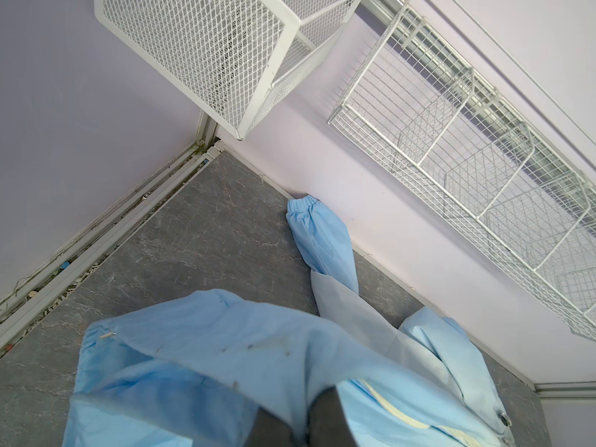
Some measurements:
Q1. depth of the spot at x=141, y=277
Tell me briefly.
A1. The depth of the spot at x=141, y=277 is 38 centimetres.

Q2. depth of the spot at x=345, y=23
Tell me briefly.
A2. The depth of the spot at x=345, y=23 is 35 centimetres.

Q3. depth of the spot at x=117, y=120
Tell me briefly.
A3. The depth of the spot at x=117, y=120 is 33 centimetres.

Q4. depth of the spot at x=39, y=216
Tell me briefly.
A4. The depth of the spot at x=39, y=216 is 31 centimetres.

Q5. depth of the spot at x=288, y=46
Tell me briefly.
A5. The depth of the spot at x=288, y=46 is 16 centimetres.

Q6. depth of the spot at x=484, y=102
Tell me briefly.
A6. The depth of the spot at x=484, y=102 is 37 centimetres.

